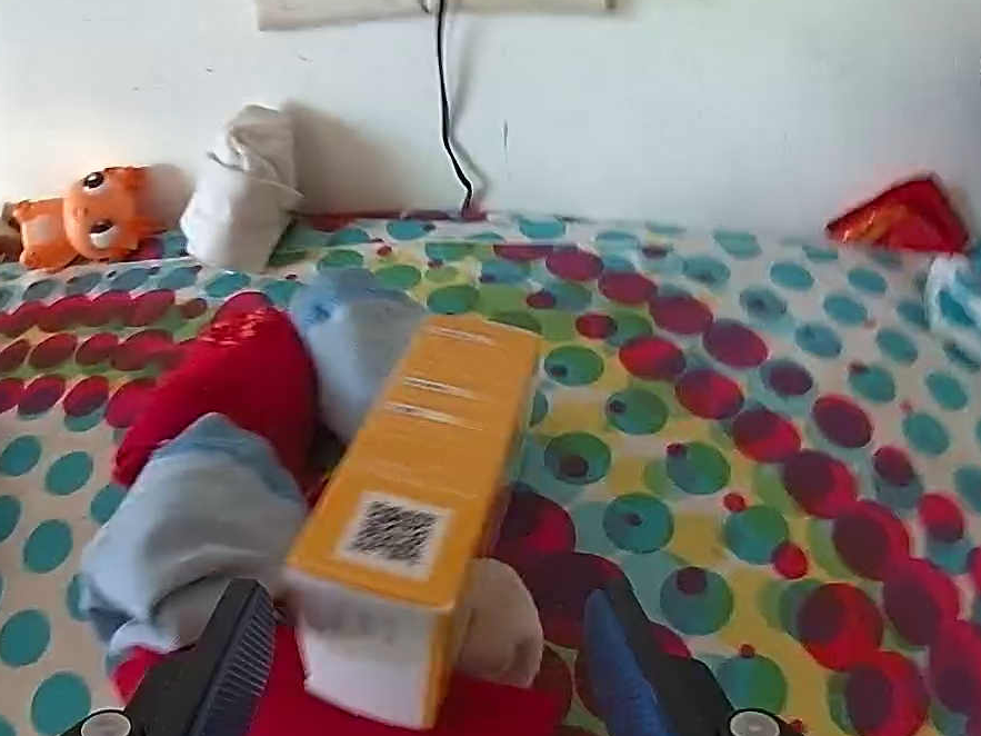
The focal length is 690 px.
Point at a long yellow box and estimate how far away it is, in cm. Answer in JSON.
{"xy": [382, 556], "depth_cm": 11.5}
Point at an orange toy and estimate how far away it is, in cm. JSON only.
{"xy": [98, 225], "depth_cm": 35.2}
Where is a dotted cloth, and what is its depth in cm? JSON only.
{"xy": [851, 520], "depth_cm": 20.8}
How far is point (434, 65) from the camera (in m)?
0.305
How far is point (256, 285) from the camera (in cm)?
33.9
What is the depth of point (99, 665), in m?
0.201
